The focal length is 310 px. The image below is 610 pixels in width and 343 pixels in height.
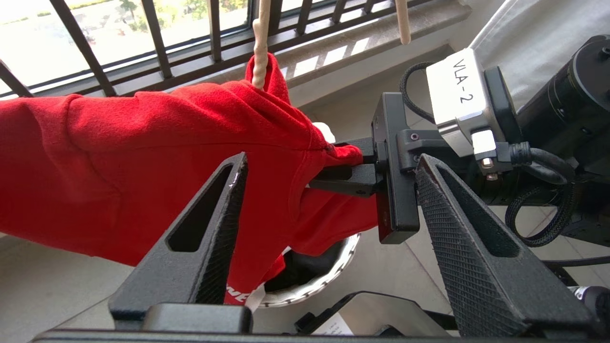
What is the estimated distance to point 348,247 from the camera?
2.159 ft

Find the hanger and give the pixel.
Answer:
[260,57]

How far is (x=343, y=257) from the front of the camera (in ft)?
2.14
